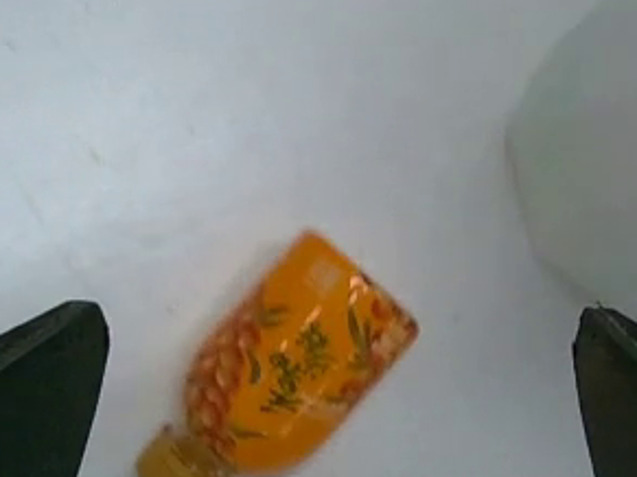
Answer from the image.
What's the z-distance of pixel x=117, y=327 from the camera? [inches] Somewhere near 14.5 in.
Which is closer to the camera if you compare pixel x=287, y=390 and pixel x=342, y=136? Looks like pixel x=287, y=390.
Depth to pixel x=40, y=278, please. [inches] Looks like 14.3 in.
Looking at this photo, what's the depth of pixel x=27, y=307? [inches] Estimated at 14.2 in.
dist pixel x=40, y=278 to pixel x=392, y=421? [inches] About 6.5 in.
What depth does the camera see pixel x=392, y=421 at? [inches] About 15.4 in.
